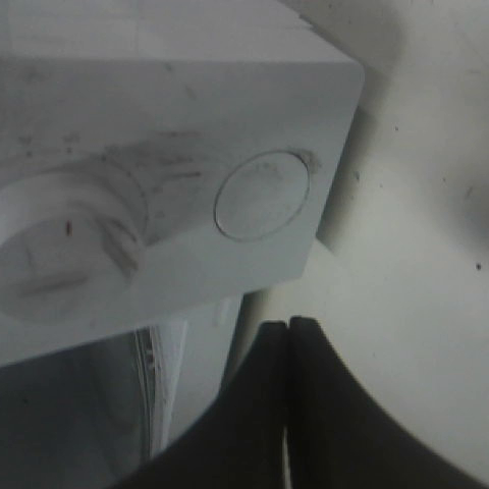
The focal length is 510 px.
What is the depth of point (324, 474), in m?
0.063
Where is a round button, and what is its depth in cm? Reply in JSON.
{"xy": [263, 194], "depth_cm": 16.3}
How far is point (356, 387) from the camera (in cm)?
8.7
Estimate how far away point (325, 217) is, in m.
0.215
